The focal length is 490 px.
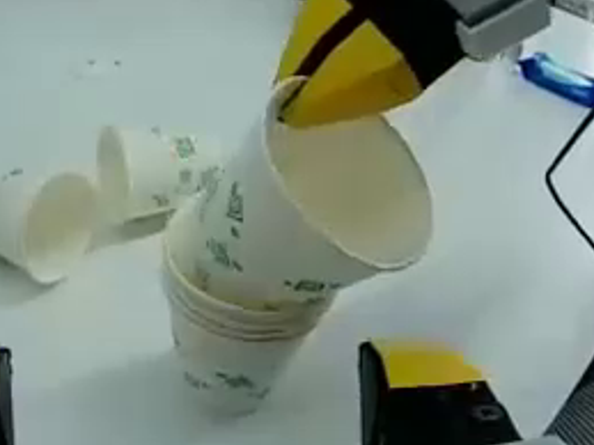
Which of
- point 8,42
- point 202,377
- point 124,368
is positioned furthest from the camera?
point 8,42

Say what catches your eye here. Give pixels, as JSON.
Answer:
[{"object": "cup", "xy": [319, 219]}]

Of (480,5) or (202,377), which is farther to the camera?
(202,377)

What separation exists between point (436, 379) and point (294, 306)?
0.083m

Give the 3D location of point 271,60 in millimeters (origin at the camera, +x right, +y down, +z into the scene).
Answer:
(-32, -226, 659)

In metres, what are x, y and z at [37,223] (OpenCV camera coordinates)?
(-0.152, 0.005, 0.260)

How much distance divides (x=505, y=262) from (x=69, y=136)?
1.334 ft

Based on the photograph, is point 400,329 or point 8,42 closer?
point 400,329

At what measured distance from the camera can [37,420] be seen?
210 millimetres

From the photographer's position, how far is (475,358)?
0.297 metres

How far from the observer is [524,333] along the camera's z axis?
0.318 meters

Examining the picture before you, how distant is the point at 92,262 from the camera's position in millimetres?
305

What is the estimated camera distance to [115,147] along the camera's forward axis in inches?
12.40

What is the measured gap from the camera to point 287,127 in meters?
0.168

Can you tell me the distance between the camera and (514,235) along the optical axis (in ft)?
1.345

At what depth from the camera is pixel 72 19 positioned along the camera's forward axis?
2.338ft

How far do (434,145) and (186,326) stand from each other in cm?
40.3

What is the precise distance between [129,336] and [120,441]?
0.230 ft
